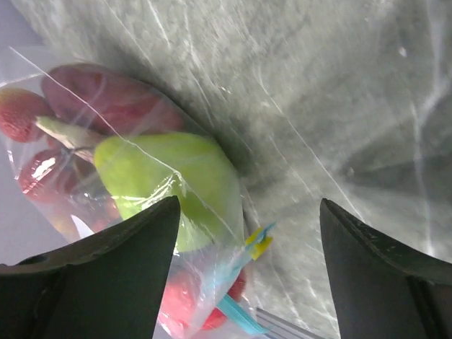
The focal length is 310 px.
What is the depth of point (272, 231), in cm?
24.9
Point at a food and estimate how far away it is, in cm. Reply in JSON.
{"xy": [17, 104], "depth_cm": 21.1}
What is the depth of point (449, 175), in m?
0.12
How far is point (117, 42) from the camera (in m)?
0.23
